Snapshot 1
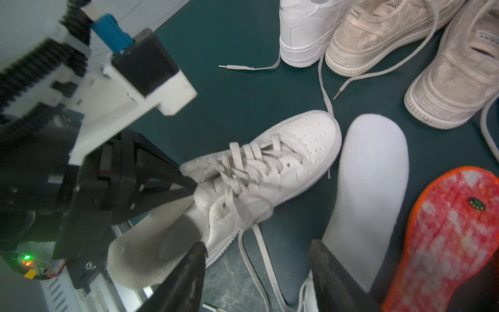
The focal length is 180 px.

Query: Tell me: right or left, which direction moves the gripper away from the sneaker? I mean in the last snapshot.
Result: left
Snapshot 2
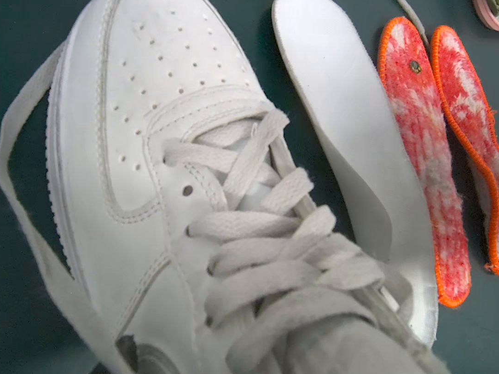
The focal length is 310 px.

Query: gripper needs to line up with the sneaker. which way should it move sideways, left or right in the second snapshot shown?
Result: left
